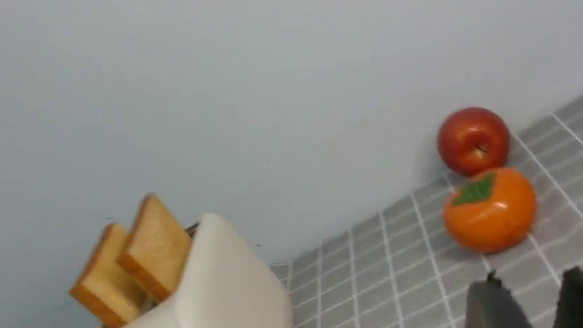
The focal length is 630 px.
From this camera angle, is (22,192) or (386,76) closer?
(386,76)

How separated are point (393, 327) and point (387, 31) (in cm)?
34.7

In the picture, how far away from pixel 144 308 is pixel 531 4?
0.540 metres

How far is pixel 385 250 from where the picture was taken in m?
0.741

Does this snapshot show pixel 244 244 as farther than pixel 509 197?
Yes

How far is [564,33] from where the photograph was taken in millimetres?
744

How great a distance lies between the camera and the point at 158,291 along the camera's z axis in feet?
1.803

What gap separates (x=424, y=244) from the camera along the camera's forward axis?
694mm

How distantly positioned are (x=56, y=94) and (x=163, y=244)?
0.335m

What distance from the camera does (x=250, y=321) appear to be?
58.8 centimetres

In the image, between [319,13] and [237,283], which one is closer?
[237,283]

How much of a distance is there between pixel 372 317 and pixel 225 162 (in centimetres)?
30.0

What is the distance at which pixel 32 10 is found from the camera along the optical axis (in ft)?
2.517

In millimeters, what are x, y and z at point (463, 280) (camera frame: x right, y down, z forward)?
(164, 111, 602)

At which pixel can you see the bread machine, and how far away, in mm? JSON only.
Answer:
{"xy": [213, 322], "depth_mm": 526}

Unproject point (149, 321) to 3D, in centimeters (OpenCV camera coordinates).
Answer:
(-11.8, 13.1, 52.0)

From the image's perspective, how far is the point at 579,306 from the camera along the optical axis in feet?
0.336

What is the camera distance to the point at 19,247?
0.912 meters
